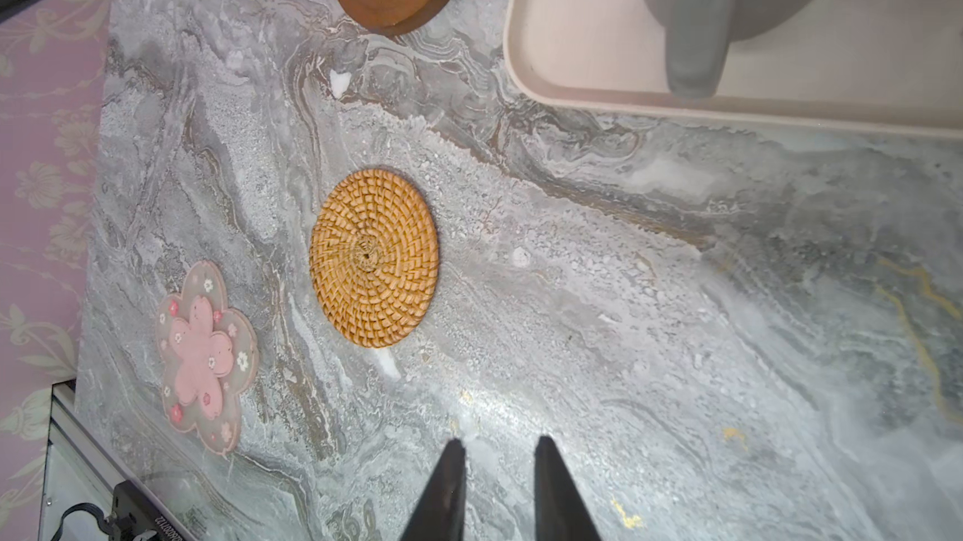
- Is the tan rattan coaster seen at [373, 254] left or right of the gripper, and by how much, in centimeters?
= left 7.7
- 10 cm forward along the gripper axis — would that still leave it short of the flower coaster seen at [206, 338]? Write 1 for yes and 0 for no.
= 1
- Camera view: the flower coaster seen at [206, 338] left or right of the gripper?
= left
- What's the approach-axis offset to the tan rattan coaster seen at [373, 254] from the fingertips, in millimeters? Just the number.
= 155
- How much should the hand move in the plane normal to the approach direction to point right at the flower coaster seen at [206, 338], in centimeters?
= left 25.3, down 13.0
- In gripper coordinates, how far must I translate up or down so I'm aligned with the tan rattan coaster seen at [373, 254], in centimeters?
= down 2.8
